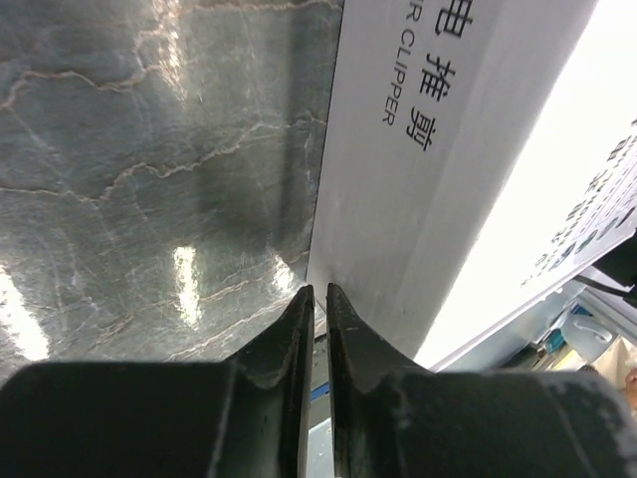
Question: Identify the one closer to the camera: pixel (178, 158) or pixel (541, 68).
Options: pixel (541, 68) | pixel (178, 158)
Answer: pixel (541, 68)

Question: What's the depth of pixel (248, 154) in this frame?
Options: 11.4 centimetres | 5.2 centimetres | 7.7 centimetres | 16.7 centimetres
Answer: 11.4 centimetres

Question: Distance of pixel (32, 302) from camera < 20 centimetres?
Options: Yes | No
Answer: Yes

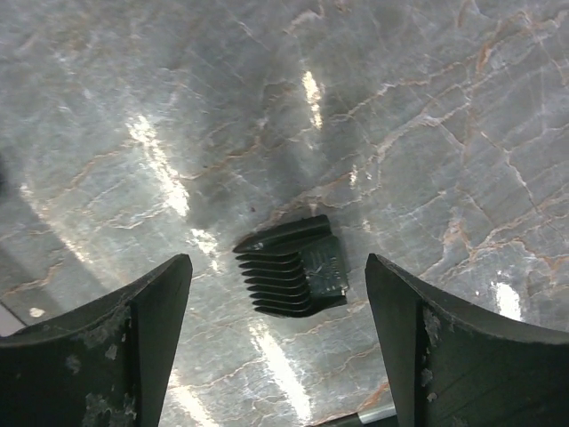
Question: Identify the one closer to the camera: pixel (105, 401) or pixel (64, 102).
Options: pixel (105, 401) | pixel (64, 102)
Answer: pixel (105, 401)

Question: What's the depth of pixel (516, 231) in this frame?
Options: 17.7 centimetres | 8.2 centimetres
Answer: 17.7 centimetres

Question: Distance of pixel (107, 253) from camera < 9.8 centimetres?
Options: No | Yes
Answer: No

